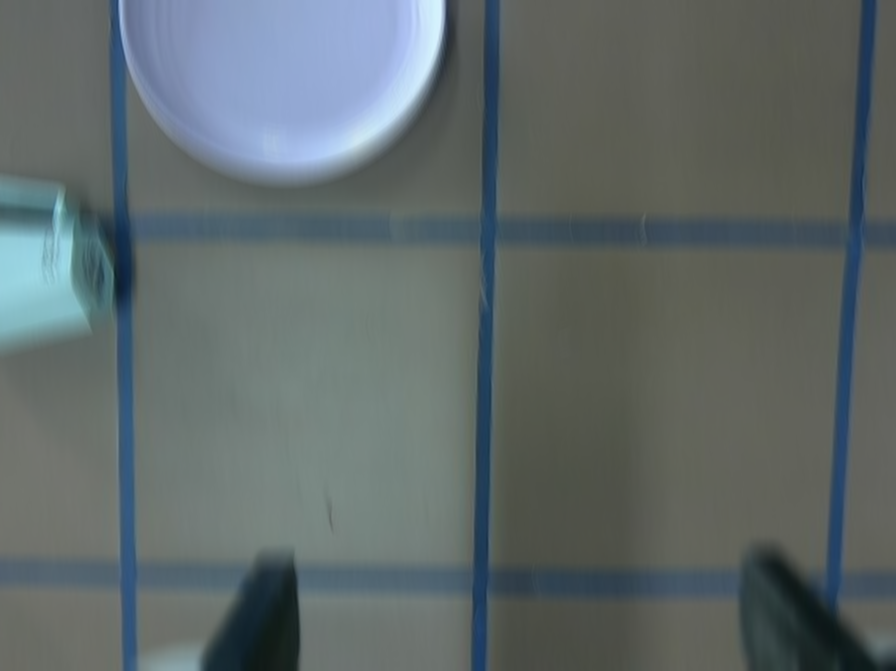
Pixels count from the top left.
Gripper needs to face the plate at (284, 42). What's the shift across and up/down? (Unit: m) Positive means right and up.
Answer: (-0.127, 0.194)
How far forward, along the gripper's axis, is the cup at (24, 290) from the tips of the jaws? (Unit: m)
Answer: 0.262
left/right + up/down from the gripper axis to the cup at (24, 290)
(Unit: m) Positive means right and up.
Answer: (-0.265, 0.040)
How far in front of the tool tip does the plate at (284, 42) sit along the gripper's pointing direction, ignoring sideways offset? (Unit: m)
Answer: 0.328
